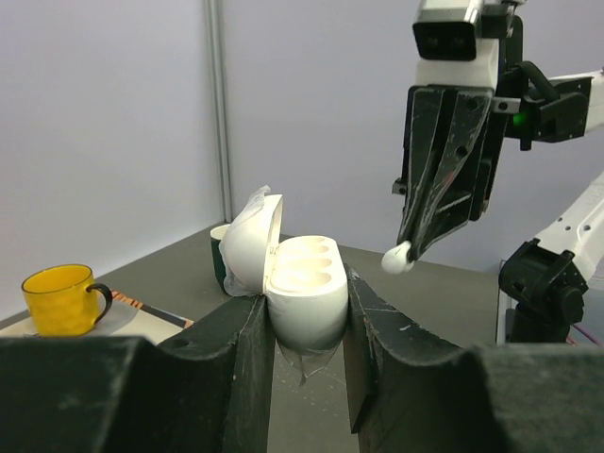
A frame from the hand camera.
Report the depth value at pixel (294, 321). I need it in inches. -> 4.1 inches
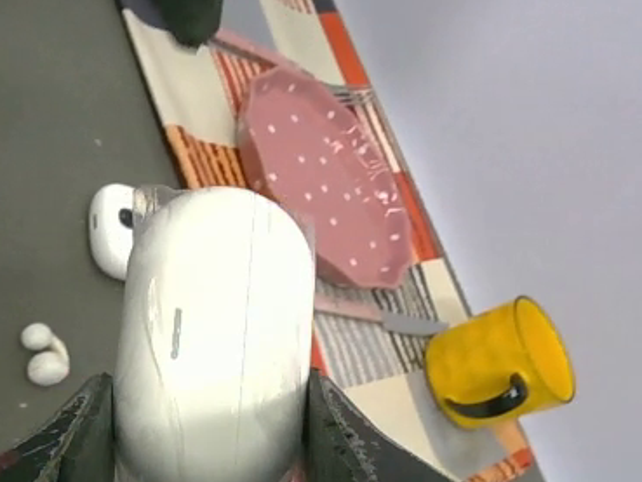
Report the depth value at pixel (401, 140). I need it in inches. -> 30.7 inches
